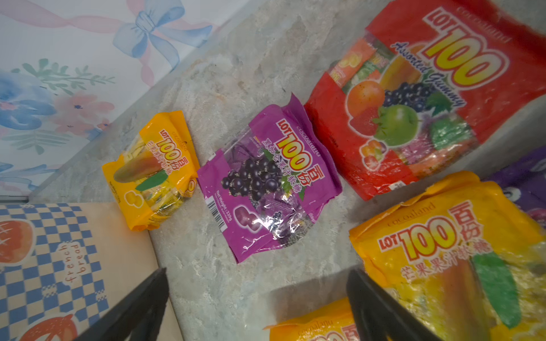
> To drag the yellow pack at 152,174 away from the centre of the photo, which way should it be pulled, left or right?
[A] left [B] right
[A]
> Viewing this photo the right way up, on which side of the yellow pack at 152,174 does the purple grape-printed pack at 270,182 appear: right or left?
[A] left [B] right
[B]
